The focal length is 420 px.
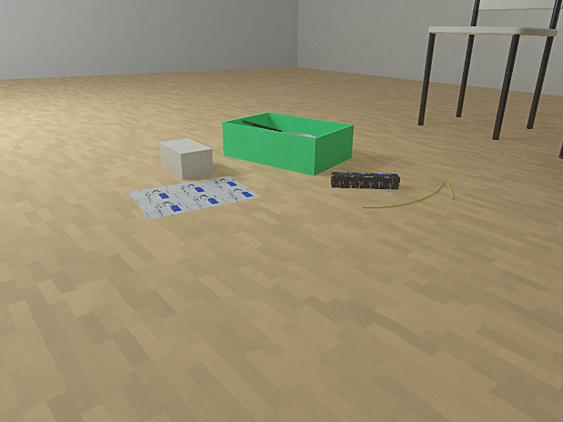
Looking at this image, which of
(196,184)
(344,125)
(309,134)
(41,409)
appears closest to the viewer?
(41,409)

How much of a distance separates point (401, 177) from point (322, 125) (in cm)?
37.8

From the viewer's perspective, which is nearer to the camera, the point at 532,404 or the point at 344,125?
the point at 532,404

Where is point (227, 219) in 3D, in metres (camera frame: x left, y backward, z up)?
(0.128, -0.995, -0.020)

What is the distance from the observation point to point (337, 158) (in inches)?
55.33

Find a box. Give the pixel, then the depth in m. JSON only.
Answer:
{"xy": [186, 158], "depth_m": 1.236}

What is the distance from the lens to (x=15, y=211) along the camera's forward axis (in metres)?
1.029

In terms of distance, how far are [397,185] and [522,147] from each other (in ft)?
2.723

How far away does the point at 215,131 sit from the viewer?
1.861 metres

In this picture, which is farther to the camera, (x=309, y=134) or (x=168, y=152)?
(x=309, y=134)

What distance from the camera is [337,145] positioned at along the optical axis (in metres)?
1.382

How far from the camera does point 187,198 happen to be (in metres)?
1.115

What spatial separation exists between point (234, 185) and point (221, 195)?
0.078m

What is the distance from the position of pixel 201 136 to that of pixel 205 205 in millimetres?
761

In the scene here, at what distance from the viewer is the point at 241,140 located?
4.689ft

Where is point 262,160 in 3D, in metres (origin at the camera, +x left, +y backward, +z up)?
(0.063, -1.403, 0.171)

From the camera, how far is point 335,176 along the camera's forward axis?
1.190m

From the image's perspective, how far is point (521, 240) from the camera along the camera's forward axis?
0.904 metres
